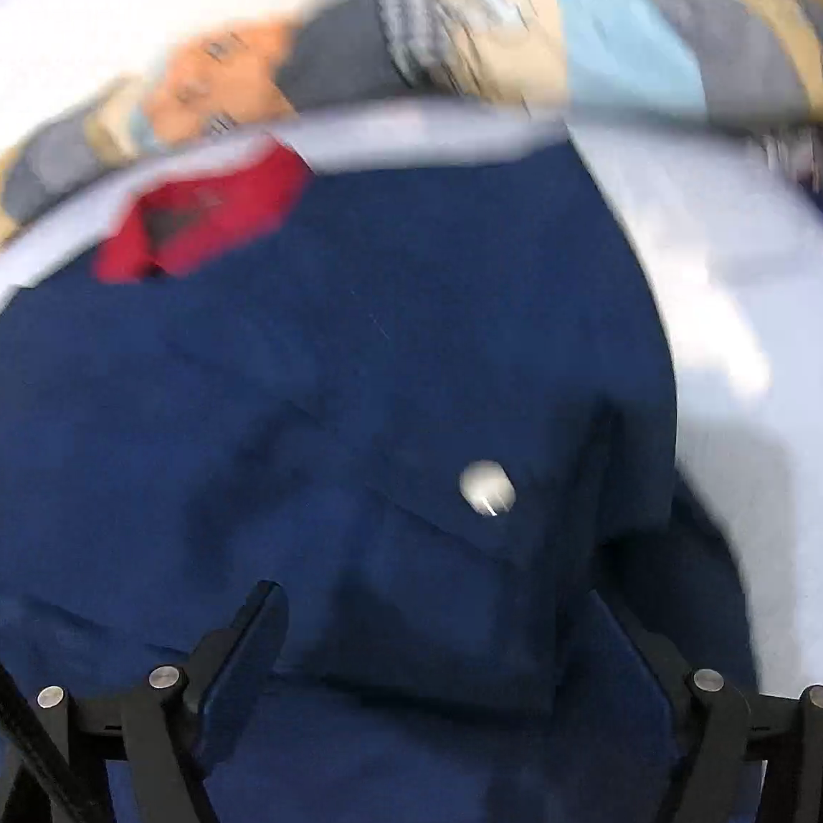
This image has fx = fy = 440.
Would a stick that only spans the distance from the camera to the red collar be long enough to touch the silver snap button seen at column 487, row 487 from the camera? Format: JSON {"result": "yes"}
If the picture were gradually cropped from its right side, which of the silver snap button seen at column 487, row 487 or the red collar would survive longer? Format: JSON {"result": "the red collar"}
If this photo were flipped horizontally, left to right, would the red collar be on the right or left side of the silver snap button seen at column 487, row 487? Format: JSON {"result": "right"}
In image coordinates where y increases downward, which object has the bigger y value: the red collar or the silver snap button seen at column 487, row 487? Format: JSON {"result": "the silver snap button"}
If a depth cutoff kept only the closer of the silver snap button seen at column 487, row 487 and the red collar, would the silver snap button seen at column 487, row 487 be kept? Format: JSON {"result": "yes"}
